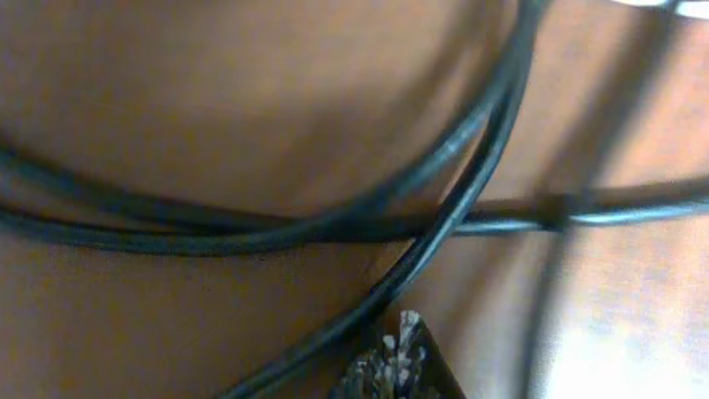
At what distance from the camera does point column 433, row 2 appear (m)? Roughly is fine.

0.11 meters

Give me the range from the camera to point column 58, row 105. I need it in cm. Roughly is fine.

11 centimeters

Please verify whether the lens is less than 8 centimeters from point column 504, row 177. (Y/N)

N

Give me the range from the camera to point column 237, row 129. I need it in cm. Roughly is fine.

11 centimeters

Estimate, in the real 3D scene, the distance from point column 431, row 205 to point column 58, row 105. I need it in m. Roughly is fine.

0.08 meters

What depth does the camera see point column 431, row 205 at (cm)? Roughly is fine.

11 centimeters

